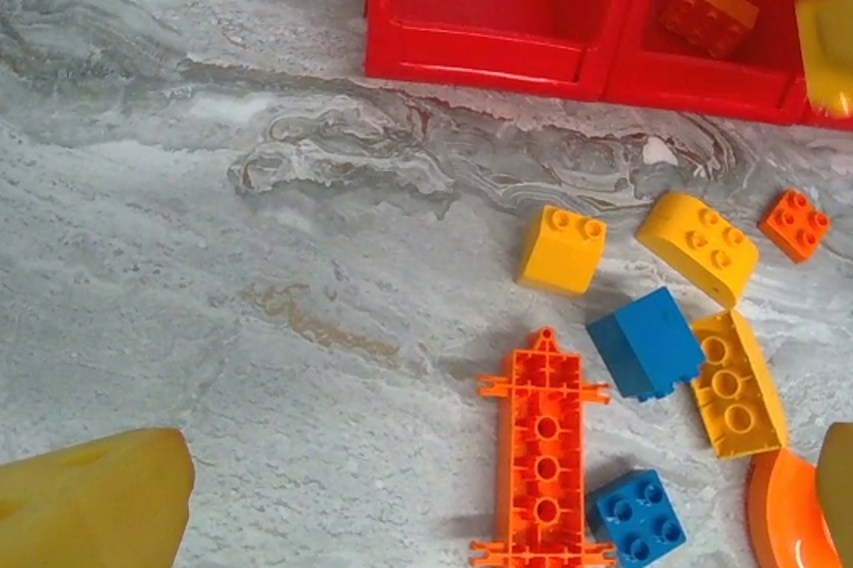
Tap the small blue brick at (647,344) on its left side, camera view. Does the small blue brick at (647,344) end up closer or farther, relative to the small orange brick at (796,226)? closer
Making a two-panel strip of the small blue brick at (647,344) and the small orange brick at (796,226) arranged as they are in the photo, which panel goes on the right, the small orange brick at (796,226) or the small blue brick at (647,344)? the small orange brick
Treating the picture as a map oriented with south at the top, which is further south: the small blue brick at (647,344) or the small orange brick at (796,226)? the small orange brick
